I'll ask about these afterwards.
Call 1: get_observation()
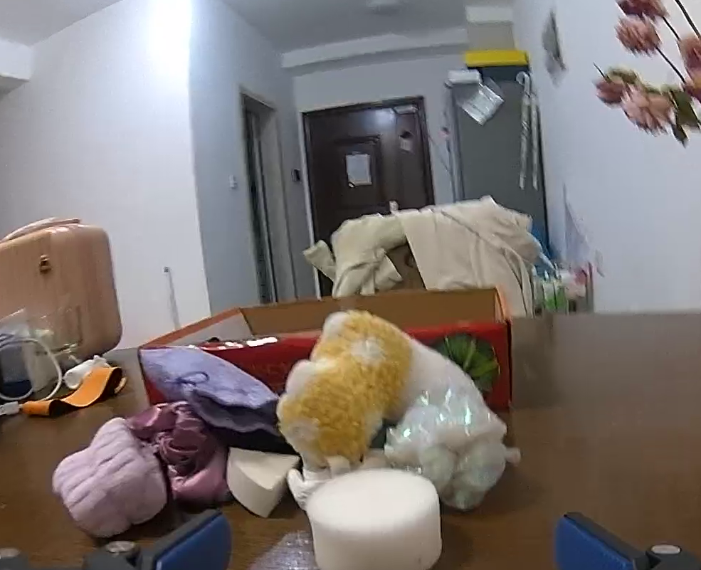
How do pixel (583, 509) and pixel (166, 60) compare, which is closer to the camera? Pixel (583, 509)
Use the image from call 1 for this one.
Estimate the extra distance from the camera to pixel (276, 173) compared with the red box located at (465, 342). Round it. About 402 centimeters
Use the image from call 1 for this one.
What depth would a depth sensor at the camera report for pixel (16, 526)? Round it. About 28 centimeters
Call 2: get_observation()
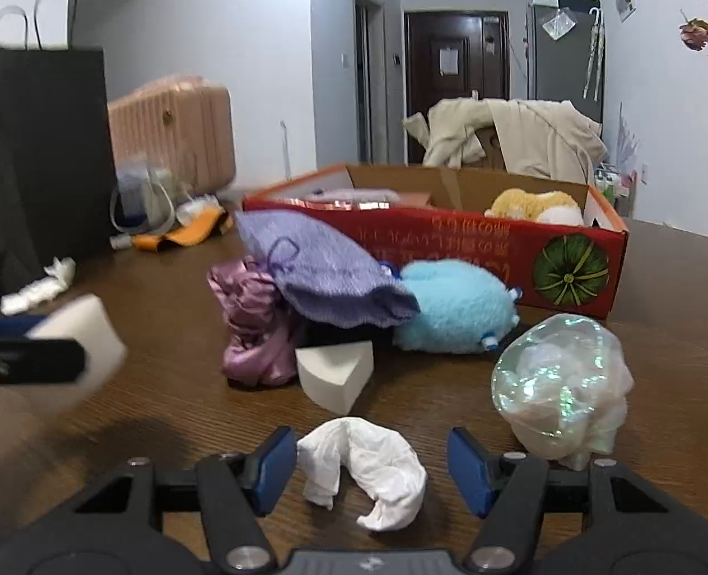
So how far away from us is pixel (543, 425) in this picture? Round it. About 15 centimeters
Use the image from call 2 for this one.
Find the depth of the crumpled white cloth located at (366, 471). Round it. About 15 centimeters
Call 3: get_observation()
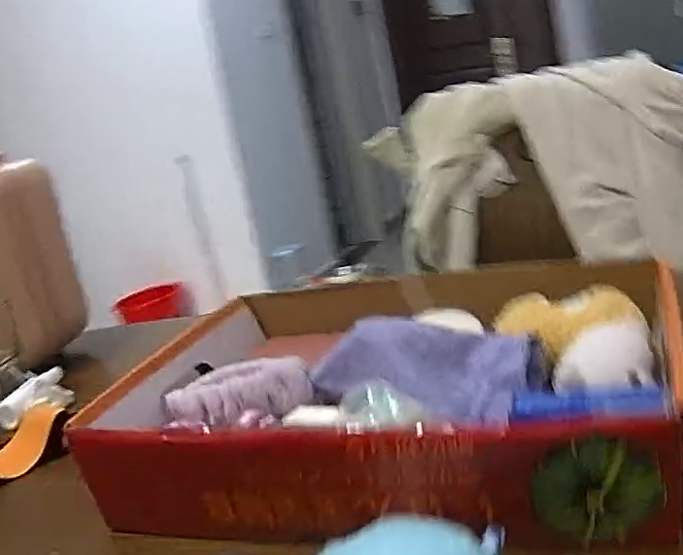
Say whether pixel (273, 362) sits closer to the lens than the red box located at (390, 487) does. No
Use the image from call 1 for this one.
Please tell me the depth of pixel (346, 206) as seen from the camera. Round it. About 503 centimeters
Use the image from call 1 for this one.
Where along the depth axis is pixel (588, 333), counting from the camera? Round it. About 62 centimeters
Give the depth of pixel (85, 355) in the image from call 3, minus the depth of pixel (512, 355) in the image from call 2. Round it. 62 centimeters
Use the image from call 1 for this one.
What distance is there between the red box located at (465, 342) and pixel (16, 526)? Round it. About 35 centimeters
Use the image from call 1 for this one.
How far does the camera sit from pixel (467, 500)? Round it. About 24 centimeters
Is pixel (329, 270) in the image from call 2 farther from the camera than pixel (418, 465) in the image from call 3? No
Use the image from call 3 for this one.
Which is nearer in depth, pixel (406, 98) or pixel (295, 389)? Pixel (295, 389)
